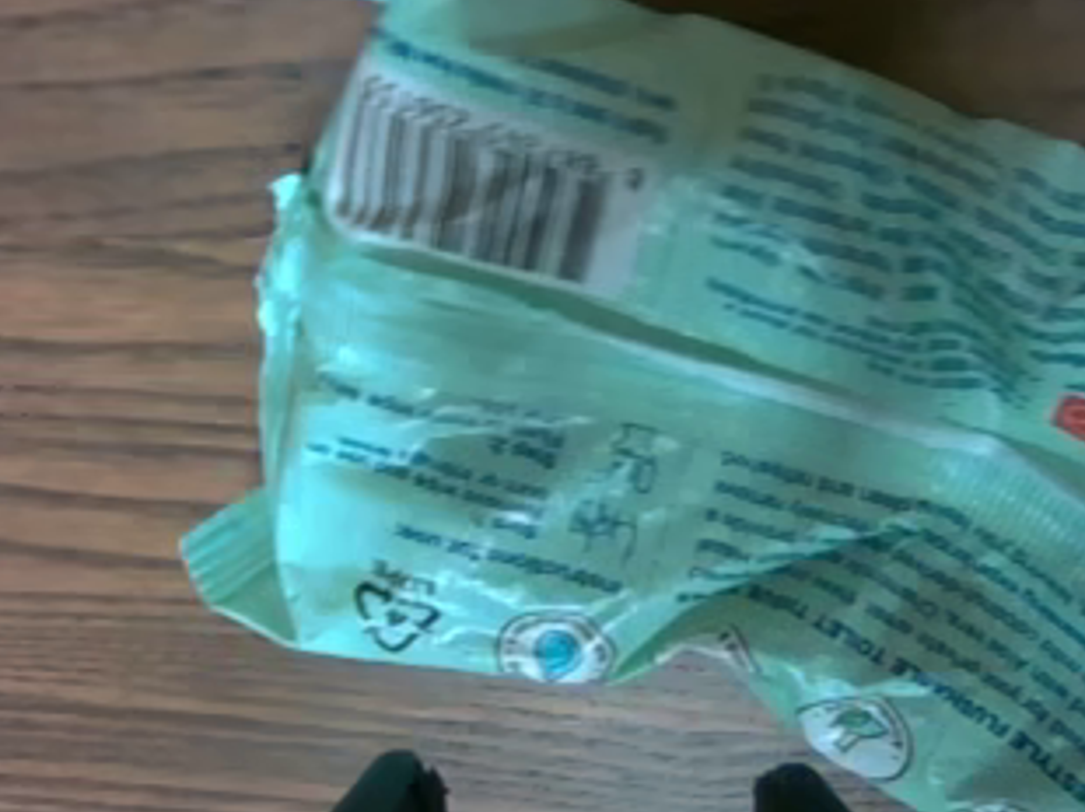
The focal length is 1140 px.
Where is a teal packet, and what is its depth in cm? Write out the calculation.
Location: (771, 376)
Edges: (801, 734), (1005, 123)
Apparent size = sqrt((1005 - 801)^2 + (734 - 123)^2) = 644 px
Actual size ≈ 6.3 cm
Depth = focal length * actual size / apparent size = 1140 * 6.3 / 644 = 11.2 cm
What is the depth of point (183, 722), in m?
0.166
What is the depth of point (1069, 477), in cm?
10.0
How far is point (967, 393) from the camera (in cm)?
9.9
